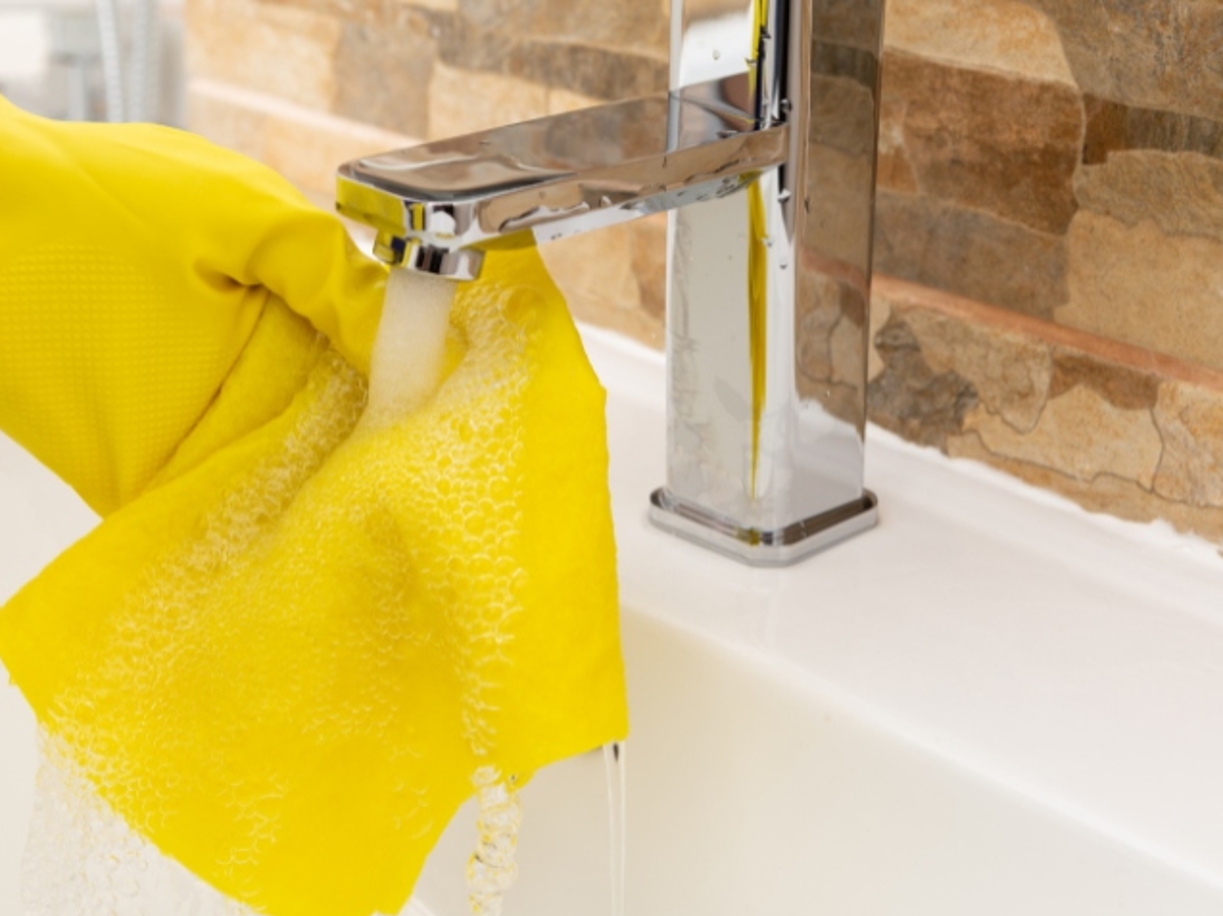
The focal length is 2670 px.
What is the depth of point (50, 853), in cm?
65.9
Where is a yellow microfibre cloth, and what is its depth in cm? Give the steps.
Position in the image: (342, 617)
Edge pixels: (129, 819), (596, 381)
Size in pixels = sqrt((596 - 129)**2 + (819 - 381)**2) = 640 px
True size ~ 14.5 cm
Depth = focal length * true size / size in pixels = 2670 * 14.5 / 640 = 60.5 cm
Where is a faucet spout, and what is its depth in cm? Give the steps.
Position in the image: (555, 175)
Edge pixels: (344, 214), (786, 129)
Size in pixels = sqrt((786 - 344)**2 + (214 - 129)**2) = 450 px
True size ~ 9.9 cm
Depth = focal length * true size / size in pixels = 2670 * 9.9 / 450 = 58.7 cm
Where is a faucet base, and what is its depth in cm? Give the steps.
Position in the image: (763, 540)
Edge pixels: (651, 521), (872, 527)
Size in pixels = sqrt((872 - 651)**2 + (527 - 521)**2) = 221 px
True size ~ 5.8 cm
Depth = focal length * true size / size in pixels = 2670 * 5.8 / 221 = 70.1 cm
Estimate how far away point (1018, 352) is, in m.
0.714
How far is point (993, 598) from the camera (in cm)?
68.3
